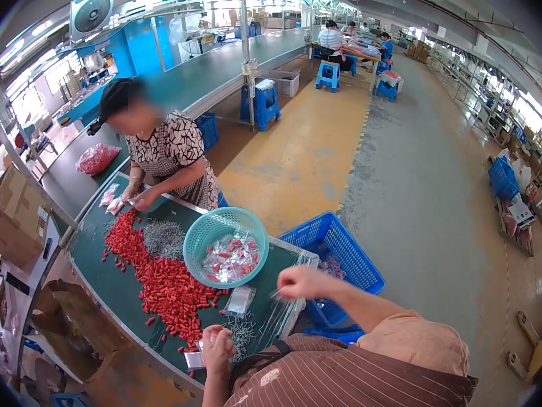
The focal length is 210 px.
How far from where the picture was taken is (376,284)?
108.7 centimetres

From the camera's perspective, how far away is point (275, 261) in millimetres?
706

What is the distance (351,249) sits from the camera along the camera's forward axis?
4.036ft

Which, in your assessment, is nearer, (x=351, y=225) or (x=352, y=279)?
(x=352, y=279)

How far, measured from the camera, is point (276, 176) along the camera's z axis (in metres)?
1.960

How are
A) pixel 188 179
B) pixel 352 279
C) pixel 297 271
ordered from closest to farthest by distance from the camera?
pixel 297 271
pixel 188 179
pixel 352 279

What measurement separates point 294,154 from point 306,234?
992 millimetres

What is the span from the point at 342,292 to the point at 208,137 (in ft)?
6.835

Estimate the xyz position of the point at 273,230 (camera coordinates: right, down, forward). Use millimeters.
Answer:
(18, 218, 1680)

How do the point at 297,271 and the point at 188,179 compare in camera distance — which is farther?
the point at 188,179

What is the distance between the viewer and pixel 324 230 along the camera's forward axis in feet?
4.747

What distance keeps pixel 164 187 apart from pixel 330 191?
4.742 ft

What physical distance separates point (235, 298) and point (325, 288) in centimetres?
35.3

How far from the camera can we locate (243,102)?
2157 mm

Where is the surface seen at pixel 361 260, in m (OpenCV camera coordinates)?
(0.561, 0.349, 1.173)

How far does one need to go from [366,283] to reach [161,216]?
1.250 meters

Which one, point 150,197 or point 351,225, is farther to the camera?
point 351,225

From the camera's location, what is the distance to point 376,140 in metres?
2.275

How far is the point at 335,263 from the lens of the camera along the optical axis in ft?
4.735

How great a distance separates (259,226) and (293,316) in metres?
0.311

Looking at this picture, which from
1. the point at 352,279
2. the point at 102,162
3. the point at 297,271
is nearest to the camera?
the point at 297,271

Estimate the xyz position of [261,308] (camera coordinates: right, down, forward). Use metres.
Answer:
(-0.030, 0.334, 0.605)

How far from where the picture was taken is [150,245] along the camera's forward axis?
70.0 centimetres
